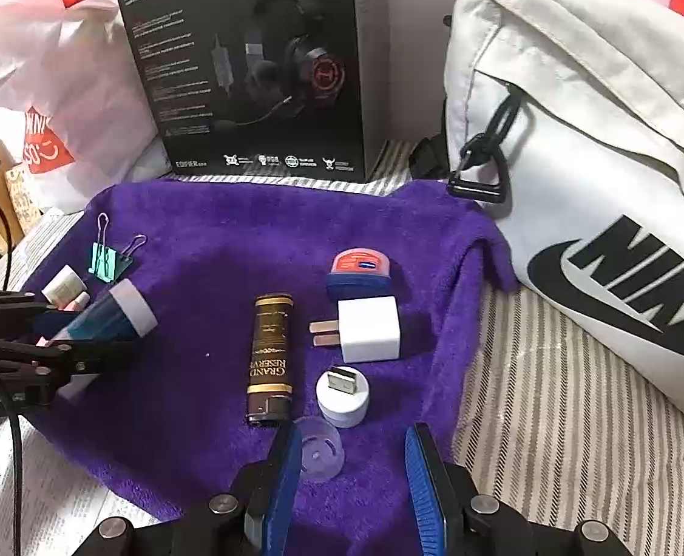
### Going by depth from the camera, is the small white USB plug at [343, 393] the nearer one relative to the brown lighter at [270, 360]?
yep

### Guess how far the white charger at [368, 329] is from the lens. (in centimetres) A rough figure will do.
17 cm

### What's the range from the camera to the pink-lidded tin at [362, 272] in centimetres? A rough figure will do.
21 cm

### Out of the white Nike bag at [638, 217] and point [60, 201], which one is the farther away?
point [60, 201]

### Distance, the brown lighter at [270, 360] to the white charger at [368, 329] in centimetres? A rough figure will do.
5 cm

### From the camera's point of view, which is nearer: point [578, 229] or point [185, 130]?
point [578, 229]

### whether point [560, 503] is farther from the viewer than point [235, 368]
nope

